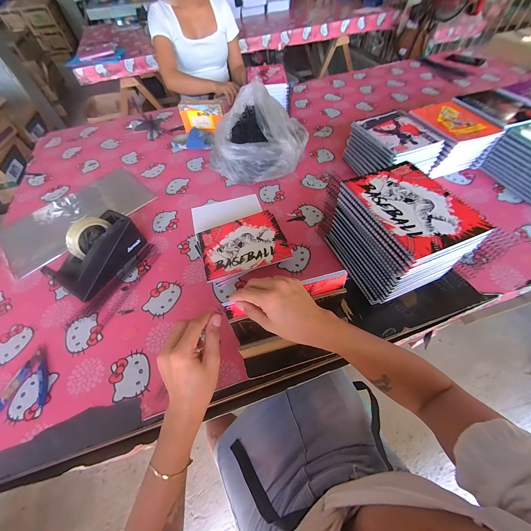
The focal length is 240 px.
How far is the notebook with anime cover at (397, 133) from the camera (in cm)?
68.0
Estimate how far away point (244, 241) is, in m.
0.559
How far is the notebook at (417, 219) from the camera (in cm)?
41.2
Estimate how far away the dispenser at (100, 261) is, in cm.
54.8
